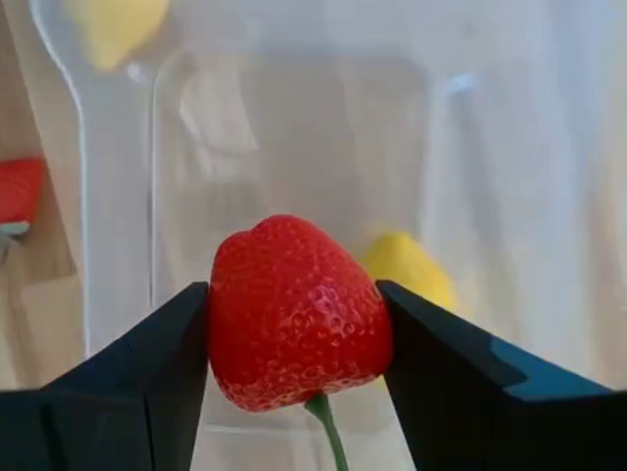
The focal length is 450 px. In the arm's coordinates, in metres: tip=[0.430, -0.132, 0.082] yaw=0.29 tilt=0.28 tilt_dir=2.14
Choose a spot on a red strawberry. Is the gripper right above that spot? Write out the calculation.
Red strawberry: pixel (295, 313)
Going straight down, the gripper lands at: (298, 299)
Gap right in the image ≈ 0.000 m
Gap up in the image ≈ 0.003 m
Image right, in the arm's axes = (cos(yaw), sin(yaw)) = (cos(0.29), sin(0.29)) = (0.958, 0.286)
Image up, in the arm's axes = (-sin(yaw), cos(yaw)) = (-0.286, 0.958)
Move = gap right · image right + gap up · image up = 0.000 · (0.958, 0.286) + 0.003 · (-0.286, 0.958) = (-0.001, 0.003) m
Target = tip + move = (0.430, -0.132) + (-0.001, 0.003) = (0.429, -0.129) m
Length of the move = √((-0.001)² + 0.003²) = 0.003 m
Lined up (within 0.02 m)? 0.003 < 0.02, so yes
